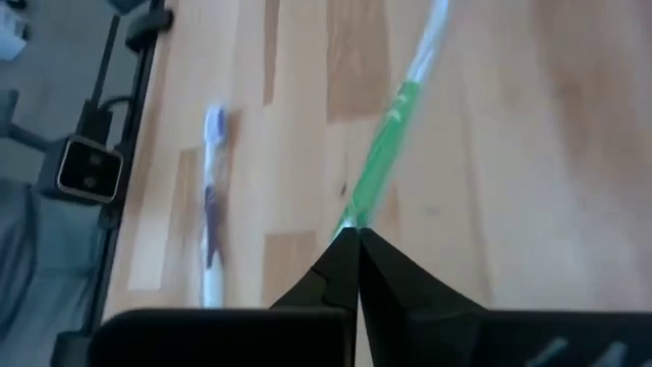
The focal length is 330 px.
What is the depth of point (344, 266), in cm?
7.6
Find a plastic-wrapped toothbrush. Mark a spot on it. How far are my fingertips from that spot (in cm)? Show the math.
Where the fingertips would meet: at (357, 241), depth ≈ 10.9 cm
Plastic-wrapped toothbrush: at (359, 213), depth ≈ 20.1 cm
Ahead = object depth - fingertip depth = 20.1 - 10.9 = 9.2 cm
Right of the fingertips ≈ 1.0 cm
Down from the fingertips ≈ -0.1 cm
Total distance = √(ahead² + right² + down²) = √(9.2² + 1.0² + (-0.1)²) = 9.3 cm
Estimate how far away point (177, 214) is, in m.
0.255
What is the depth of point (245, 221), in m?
0.230
